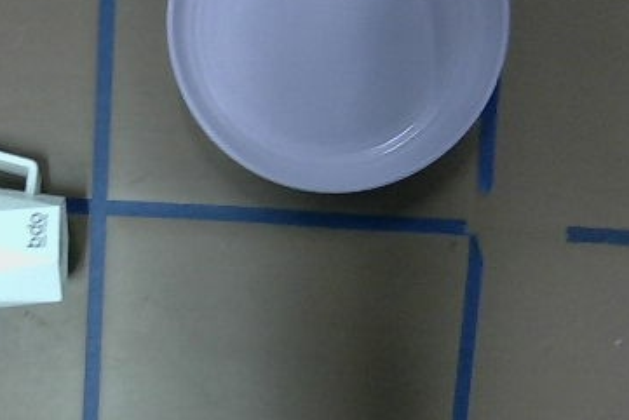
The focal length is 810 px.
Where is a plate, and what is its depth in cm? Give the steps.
Location: (338, 2)
Edges: (168, 18), (507, 18)
Size in pixels = 507 - 168 = 339 px
True size ~ 19.9 cm
Depth = focal length * true size / size in pixels = 810 * 19.9 / 339 = 47.5 cm
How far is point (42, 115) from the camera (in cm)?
50.1
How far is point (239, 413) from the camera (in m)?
0.524
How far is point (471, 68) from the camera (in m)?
0.483
